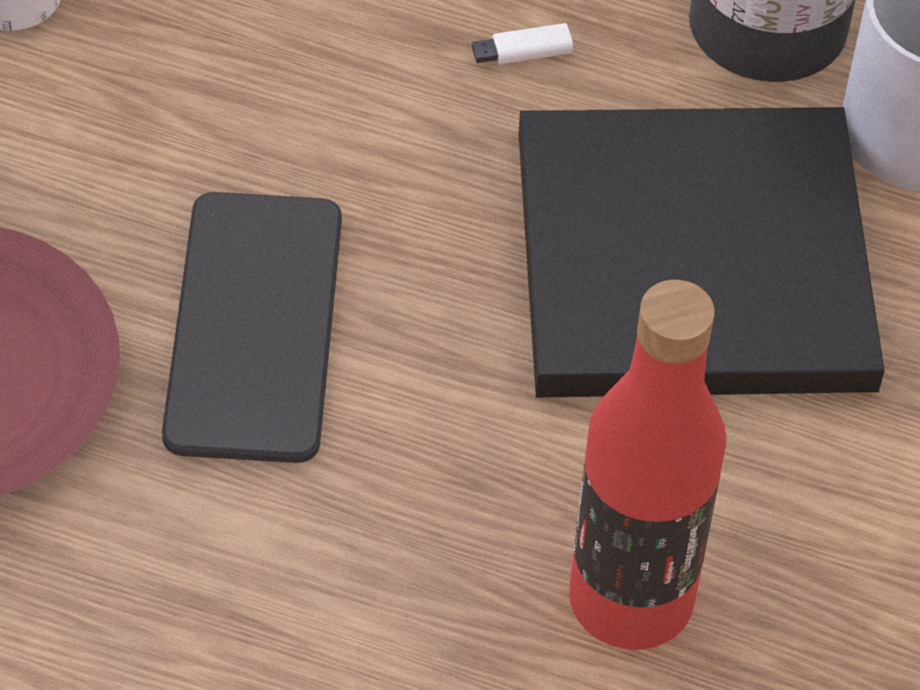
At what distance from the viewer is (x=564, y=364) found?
1371 mm

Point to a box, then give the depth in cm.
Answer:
(704, 226), 142.3 cm

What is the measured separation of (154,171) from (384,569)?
269 millimetres

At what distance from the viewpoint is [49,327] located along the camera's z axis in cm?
139.1

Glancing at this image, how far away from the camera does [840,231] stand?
1424 millimetres

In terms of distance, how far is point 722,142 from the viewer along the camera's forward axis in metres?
1.455

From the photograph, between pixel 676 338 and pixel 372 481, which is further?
pixel 372 481

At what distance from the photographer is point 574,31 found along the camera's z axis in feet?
4.999

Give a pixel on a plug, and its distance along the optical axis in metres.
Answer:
(524, 44), 1.504 metres

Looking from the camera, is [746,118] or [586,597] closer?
[586,597]

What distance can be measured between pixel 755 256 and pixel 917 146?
10.7cm

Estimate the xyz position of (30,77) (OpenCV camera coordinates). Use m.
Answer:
(-0.230, -0.144, 1.493)

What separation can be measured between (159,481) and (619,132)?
0.309m

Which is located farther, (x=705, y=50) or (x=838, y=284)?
(x=705, y=50)

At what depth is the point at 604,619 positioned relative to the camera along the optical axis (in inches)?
50.73

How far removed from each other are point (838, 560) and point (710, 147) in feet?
0.797

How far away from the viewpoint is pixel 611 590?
49.84 inches

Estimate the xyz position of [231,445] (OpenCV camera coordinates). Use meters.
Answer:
(-0.111, 0.049, 1.353)

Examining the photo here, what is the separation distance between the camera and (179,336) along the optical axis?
1.389m
